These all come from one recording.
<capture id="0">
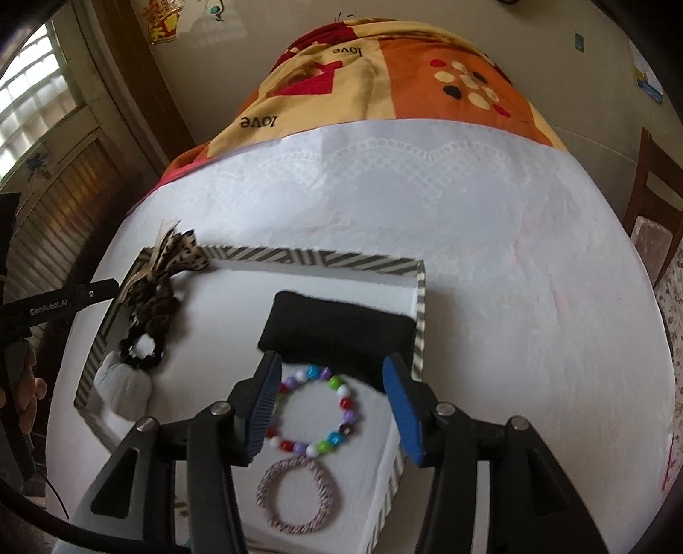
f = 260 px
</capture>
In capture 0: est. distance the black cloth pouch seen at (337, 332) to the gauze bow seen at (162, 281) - 0.198 meters
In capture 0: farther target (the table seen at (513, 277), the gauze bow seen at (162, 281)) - the gauze bow
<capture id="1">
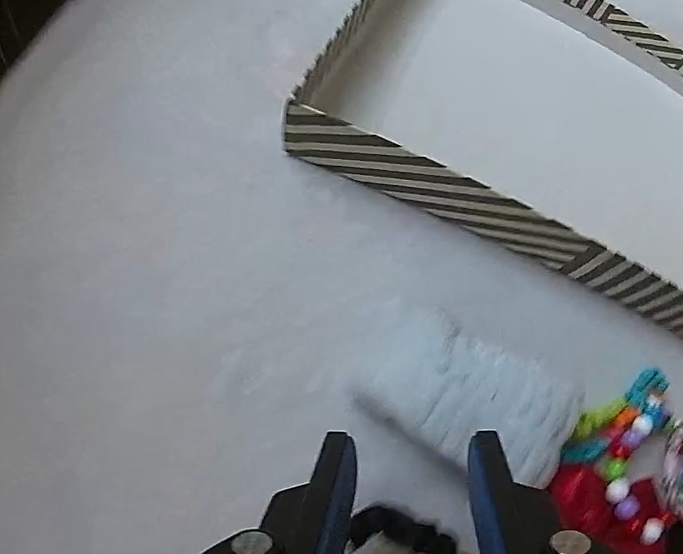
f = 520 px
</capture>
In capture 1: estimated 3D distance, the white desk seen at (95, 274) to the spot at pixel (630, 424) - 0.245 meters
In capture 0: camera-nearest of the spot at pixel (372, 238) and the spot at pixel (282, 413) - the spot at pixel (282, 413)
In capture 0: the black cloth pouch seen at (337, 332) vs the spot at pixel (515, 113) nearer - the black cloth pouch seen at (337, 332)
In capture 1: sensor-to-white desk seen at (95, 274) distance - 0.203 meters
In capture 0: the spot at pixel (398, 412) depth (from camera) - 0.087 meters
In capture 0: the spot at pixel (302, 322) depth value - 0.184 meters
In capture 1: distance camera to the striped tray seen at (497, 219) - 0.220 meters
